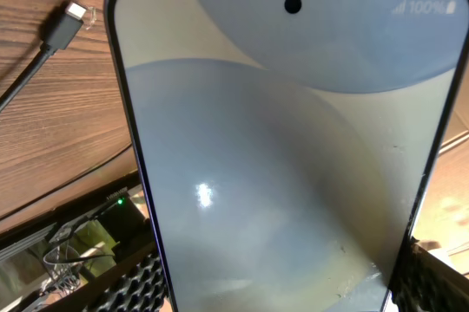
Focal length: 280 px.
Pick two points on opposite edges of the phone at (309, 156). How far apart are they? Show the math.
Real size ≈ 7.5 cm
Edges: (136, 156), (435, 156)
Size in pixels = 435 - 136 = 299 px
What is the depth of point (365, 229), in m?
0.080
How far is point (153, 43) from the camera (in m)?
0.060
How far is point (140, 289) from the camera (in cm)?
7.5
